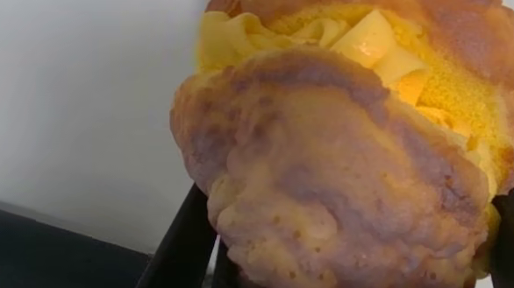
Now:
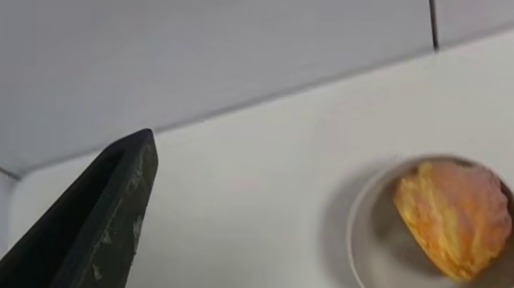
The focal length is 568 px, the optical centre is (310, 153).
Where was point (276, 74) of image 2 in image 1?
out of view
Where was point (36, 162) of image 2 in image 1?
out of view
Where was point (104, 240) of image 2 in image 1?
on the gripper
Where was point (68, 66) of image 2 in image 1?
out of view
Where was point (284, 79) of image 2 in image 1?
out of view
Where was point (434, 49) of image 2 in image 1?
out of view
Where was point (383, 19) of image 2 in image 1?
out of view
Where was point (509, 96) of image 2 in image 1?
out of view
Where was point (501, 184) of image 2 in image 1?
out of view
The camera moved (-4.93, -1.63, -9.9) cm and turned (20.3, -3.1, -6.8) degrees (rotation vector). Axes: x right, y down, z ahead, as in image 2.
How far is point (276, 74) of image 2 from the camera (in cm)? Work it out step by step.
In image 1: out of view, so can't triangulate
Depth ~ 46.7 cm
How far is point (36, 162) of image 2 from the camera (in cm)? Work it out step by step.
In image 1: out of view, so can't triangulate
Depth ~ 52.5 cm
